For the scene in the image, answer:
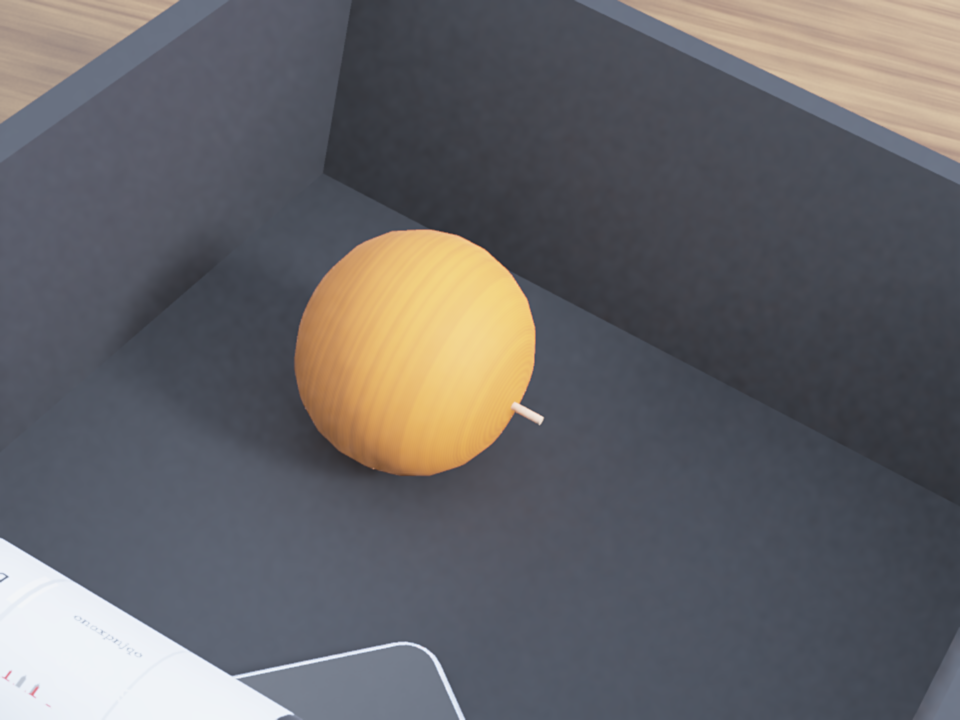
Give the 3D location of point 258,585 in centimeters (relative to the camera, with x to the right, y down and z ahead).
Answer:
(-6.6, 6.8, 58.6)

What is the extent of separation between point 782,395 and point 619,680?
0.140m

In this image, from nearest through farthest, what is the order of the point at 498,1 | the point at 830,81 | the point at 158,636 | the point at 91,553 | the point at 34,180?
1. the point at 158,636
2. the point at 34,180
3. the point at 91,553
4. the point at 498,1
5. the point at 830,81

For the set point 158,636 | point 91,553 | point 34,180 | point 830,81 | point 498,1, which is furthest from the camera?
point 830,81

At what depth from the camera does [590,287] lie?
2.284ft

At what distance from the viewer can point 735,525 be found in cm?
64.1

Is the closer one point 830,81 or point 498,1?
point 498,1

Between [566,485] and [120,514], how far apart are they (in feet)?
0.475

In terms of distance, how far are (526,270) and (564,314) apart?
0.022 metres

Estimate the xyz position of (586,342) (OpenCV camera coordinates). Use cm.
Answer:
(3.8, -0.6, 69.1)

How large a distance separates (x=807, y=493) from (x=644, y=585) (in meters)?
0.077

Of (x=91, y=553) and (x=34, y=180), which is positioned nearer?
(x=34, y=180)

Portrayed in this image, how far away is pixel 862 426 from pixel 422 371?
17.5 centimetres

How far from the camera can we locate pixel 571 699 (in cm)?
57.8

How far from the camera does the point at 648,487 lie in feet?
2.119

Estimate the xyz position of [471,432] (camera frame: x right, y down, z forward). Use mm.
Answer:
(-3, 22, 593)

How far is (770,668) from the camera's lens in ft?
1.970

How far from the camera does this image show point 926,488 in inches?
26.38

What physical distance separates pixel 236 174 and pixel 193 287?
43 millimetres

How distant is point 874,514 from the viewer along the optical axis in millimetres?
657

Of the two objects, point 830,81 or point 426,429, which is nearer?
point 426,429

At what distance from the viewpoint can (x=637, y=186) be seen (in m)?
0.661

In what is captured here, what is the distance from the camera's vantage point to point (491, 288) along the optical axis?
59.1 centimetres
